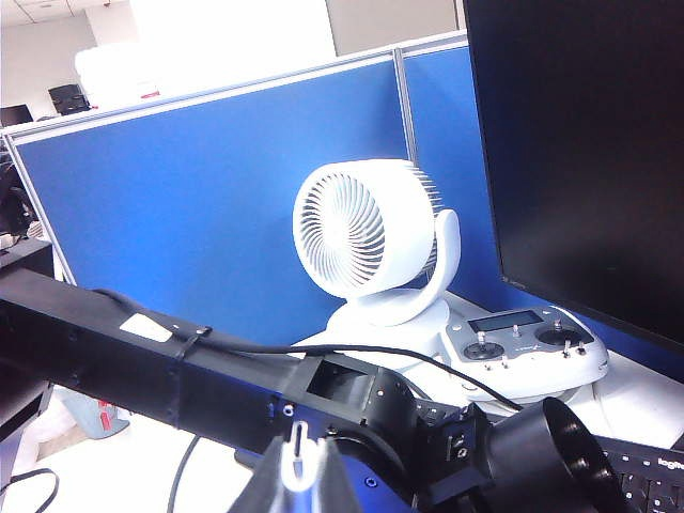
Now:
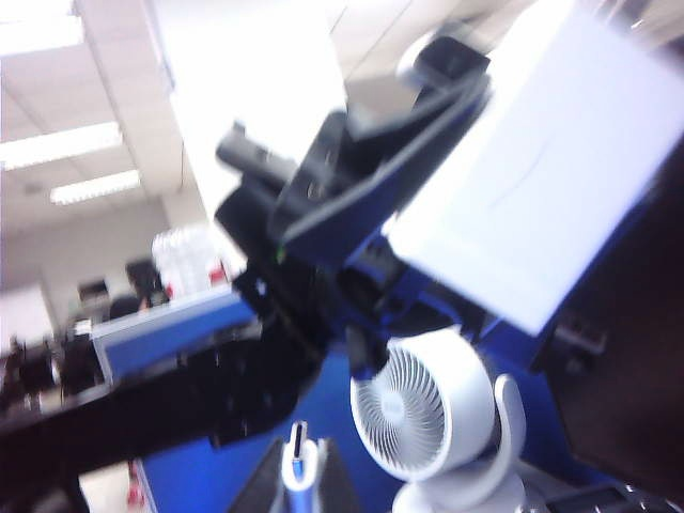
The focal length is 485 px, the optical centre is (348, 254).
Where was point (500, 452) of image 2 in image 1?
[433, 278]
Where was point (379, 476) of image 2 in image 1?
[317, 298]
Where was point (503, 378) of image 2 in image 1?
[446, 212]
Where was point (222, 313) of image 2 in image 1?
[155, 122]
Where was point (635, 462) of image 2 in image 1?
[561, 279]
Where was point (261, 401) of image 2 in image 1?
moved
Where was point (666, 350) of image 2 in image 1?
[619, 164]
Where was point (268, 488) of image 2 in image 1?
on the gripper
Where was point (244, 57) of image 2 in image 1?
out of view
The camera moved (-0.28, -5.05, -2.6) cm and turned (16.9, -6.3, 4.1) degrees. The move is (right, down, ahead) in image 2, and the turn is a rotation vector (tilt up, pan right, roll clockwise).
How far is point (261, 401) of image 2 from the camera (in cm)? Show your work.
In image 1: it moved, so can't triangulate
Depth ~ 26.9 cm
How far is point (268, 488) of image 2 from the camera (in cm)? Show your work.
In image 1: it moves with the camera, so can't triangulate
Depth ~ 8.0 cm
